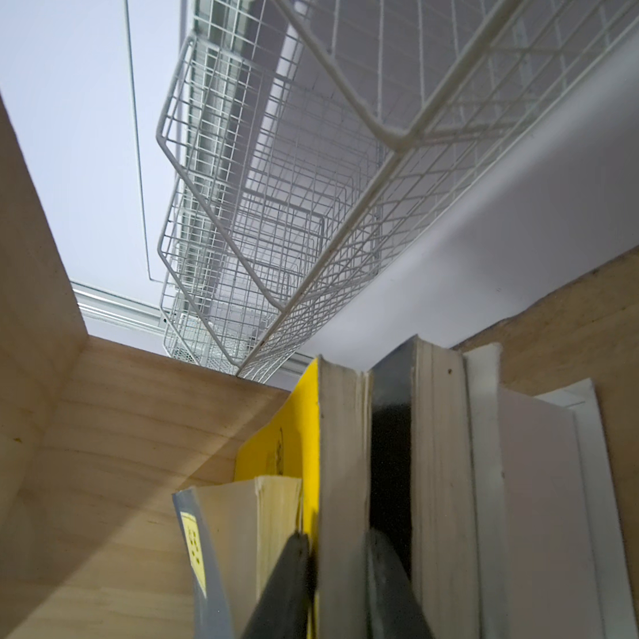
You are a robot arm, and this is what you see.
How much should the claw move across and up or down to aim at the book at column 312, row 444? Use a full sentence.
The gripper is lined up with the book at column 312, row 444 once it moves 0.4 centimetres left and 3.2 centimetres up.
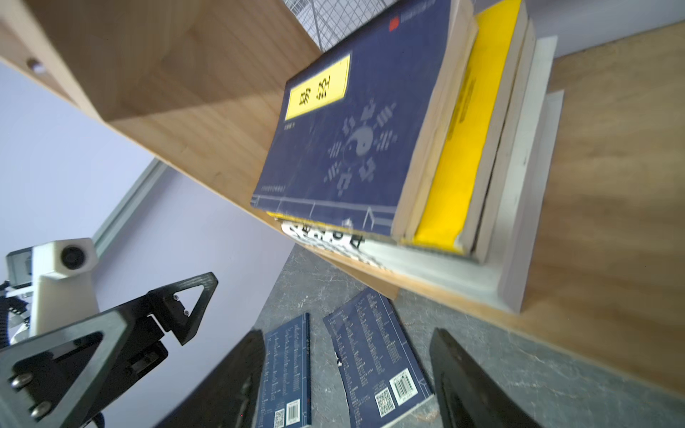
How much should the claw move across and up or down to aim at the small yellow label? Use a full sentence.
The gripper is lined up with the small yellow label once it moves 1.7 centimetres left and 7.8 centimetres up.
